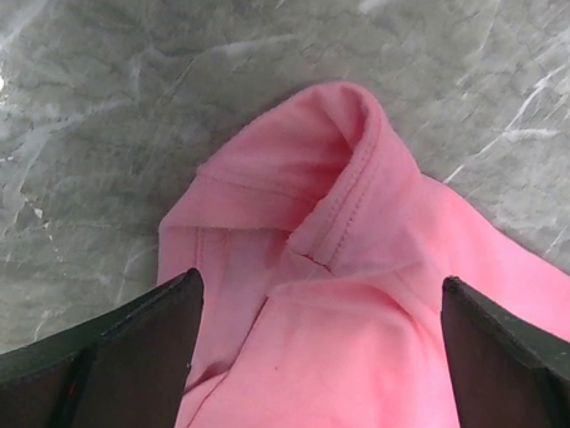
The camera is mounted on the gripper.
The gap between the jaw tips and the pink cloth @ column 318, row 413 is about 0.12m.
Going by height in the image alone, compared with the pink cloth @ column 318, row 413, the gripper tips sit higher.
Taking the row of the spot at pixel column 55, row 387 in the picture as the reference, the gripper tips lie above it.
